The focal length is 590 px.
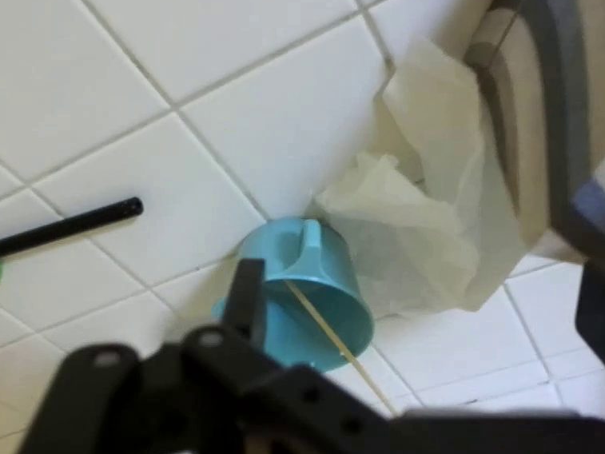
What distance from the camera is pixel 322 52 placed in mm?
290

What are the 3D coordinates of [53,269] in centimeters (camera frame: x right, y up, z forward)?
(-17.2, -2.9, 41.0)

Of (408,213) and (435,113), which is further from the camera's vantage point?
(408,213)

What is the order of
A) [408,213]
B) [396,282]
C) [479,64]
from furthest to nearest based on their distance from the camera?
[396,282] → [408,213] → [479,64]

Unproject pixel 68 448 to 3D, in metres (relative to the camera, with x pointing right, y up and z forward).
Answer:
(-0.034, -0.033, 0.088)

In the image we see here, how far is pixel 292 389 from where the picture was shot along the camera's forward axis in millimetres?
93

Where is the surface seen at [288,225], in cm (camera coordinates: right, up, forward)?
(-0.8, 0.1, 35.7)

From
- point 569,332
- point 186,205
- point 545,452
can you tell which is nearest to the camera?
point 545,452

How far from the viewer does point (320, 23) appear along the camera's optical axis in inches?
11.03

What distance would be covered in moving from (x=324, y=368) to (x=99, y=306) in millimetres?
175

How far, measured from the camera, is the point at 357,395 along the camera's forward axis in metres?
0.522

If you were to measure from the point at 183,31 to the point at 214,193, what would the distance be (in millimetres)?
104

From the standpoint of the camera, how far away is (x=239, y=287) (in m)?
0.140

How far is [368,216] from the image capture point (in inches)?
13.45

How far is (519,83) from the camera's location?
9.21 inches

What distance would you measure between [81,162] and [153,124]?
0.053 meters

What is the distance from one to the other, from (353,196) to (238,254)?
93 millimetres

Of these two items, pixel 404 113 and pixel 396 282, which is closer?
pixel 404 113

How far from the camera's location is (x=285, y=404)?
9.0cm

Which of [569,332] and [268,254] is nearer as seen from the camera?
[268,254]

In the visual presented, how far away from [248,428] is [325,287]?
0.298m

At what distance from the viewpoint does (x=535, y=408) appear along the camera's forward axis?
1.761 ft
